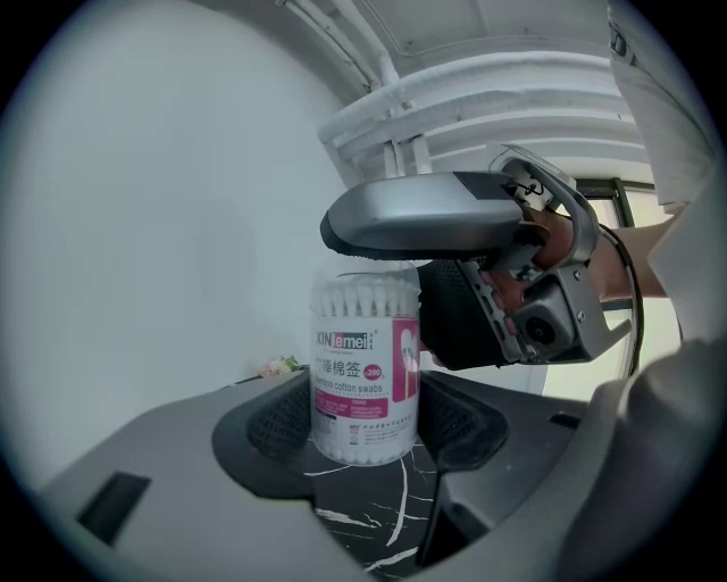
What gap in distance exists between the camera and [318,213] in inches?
34.48

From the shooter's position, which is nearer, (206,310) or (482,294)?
(482,294)

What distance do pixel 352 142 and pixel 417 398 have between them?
1413mm

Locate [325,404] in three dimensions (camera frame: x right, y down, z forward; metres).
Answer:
(-0.017, 0.050, 0.067)

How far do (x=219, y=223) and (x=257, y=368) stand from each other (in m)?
0.553

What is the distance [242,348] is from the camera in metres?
0.536

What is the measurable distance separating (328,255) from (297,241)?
0.215 metres

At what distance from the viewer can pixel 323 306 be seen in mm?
71

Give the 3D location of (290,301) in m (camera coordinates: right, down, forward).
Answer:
(-0.325, 0.045, 0.725)

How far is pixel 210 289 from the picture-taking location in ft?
1.494

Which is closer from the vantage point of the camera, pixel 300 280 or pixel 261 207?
pixel 261 207

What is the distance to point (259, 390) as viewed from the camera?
6.0 cm

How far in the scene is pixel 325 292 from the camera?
2.80 inches

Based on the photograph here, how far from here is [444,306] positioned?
0.111m

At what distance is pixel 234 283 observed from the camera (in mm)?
525

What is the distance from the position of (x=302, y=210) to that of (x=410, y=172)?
0.715 meters

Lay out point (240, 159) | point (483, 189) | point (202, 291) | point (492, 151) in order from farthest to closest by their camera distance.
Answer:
1. point (492, 151)
2. point (240, 159)
3. point (202, 291)
4. point (483, 189)
